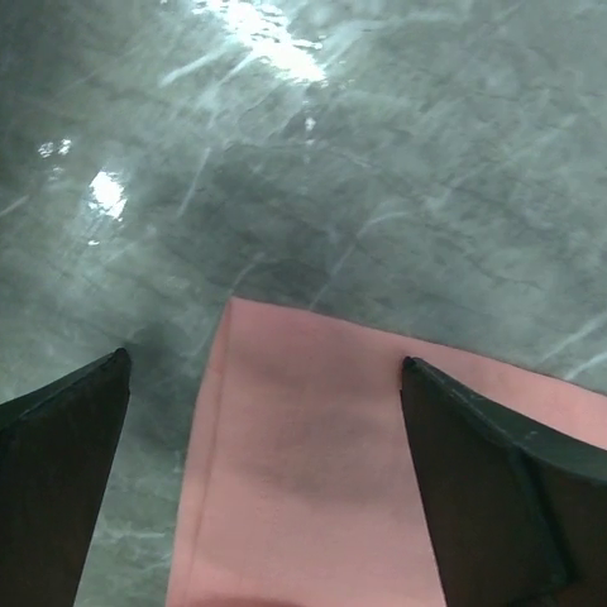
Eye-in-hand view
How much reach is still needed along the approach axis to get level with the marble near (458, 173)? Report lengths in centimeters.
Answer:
3.4cm
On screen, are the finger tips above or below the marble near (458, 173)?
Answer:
Below
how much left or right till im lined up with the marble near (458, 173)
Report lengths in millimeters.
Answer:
Right by 53mm
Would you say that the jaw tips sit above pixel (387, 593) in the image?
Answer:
Yes
